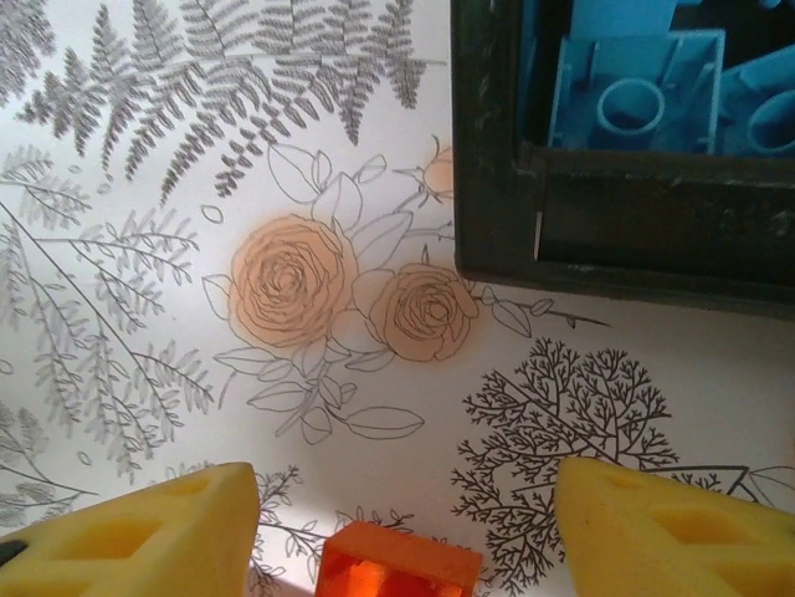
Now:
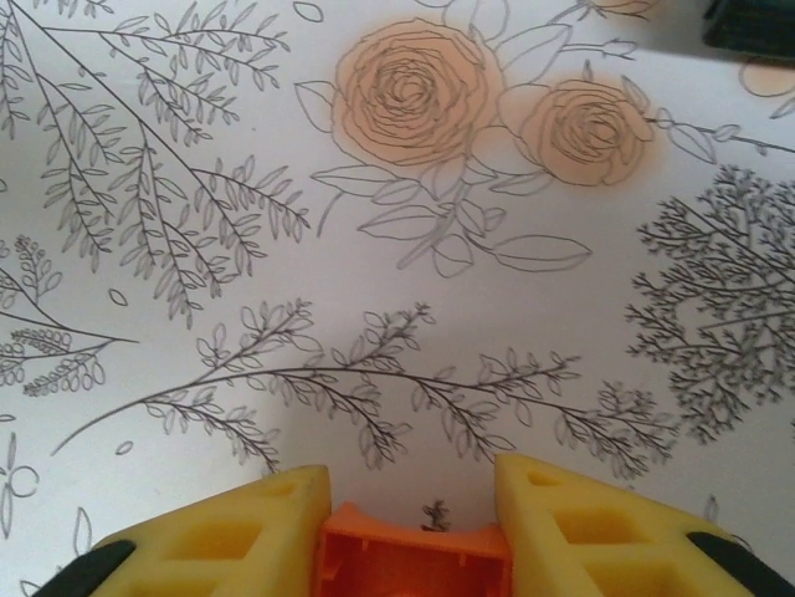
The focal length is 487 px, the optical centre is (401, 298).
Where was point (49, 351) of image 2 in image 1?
[40, 500]
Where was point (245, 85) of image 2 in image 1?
[168, 280]
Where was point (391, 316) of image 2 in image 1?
[271, 477]
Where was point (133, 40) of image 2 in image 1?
[92, 246]
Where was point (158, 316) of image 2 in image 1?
[111, 474]
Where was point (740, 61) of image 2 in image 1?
hidden
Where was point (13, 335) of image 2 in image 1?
[17, 487]
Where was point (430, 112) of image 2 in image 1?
[300, 299]
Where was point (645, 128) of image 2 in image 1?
[472, 306]
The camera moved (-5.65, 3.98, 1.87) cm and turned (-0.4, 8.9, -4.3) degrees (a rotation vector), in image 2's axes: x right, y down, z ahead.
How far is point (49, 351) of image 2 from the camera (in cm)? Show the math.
Same point in image 1: (40, 500)
Lens distortion: small
With the camera's turn undone = (40, 500) rotated by (0.4, -8.9, 4.3) degrees = (-109, 491)
Shift in x = -109 - 49 = -158 px
Pixels from centre = -109 - 401 = -510 px
Depth = (focal length * move right - pixels from centre * move ahead) / shift = (487 * (-5.65) - (-510) * 1.87) / (-158) = (-2751.55 - (-953.7)) / (-158) = -1797.85 / (-158) = 11.4 cm
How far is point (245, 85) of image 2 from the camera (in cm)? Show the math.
Same point in image 1: (168, 280)
Lens distortion: small
With the camera's turn undone = (168, 280) rotated by (0.4, -8.9, 4.3) degrees = (69, 253)
Shift in x = 69 - 245 = -176 px
Pixels from centre = 69 - 401 = -332 px
Depth = (focal length * move right - pixels from centre * move ahead) / shift = (487 * (-5.65) - (-332) * 1.87) / (-176) = (-2751.55 - (-620.84)) / (-176) = -2130.71 / (-176) = 12.1 cm
